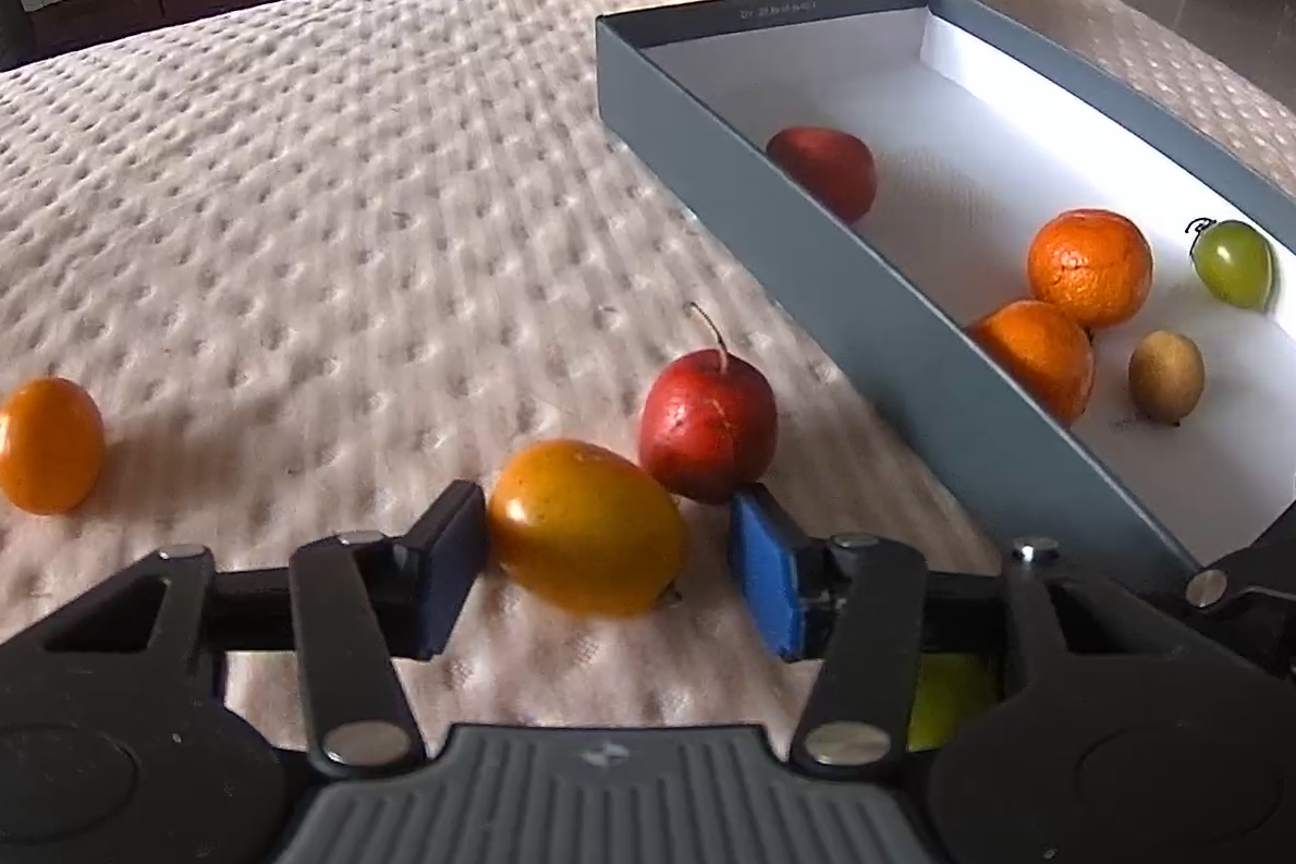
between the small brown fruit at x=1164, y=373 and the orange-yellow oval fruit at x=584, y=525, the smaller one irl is the small brown fruit.
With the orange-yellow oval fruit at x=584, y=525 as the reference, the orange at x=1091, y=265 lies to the right in the picture.
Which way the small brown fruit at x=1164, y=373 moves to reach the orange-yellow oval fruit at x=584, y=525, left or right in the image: left.
